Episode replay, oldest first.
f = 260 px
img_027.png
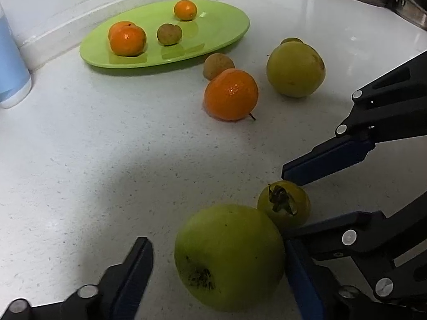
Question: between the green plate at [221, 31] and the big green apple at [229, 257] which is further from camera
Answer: the green plate

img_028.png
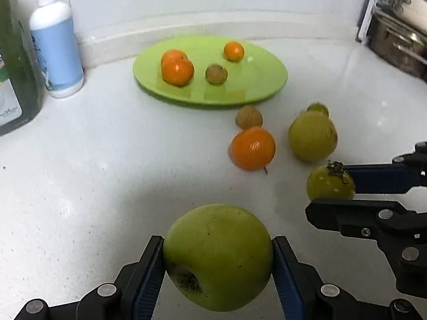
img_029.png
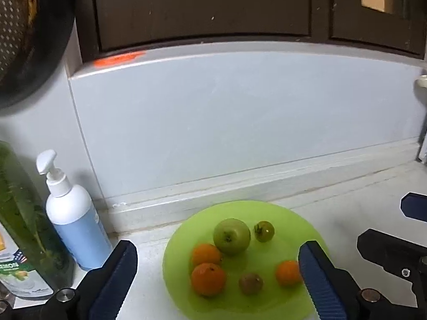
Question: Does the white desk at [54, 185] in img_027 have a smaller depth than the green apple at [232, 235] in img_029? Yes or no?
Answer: yes

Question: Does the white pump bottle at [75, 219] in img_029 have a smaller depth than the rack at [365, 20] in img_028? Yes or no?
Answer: yes

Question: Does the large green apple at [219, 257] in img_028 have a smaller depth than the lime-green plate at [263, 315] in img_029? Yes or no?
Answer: yes

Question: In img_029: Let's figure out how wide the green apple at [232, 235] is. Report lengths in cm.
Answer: 5.0 centimeters

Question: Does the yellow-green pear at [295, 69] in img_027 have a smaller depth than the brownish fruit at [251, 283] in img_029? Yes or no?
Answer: yes

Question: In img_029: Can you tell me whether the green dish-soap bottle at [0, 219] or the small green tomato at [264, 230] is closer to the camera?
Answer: the green dish-soap bottle

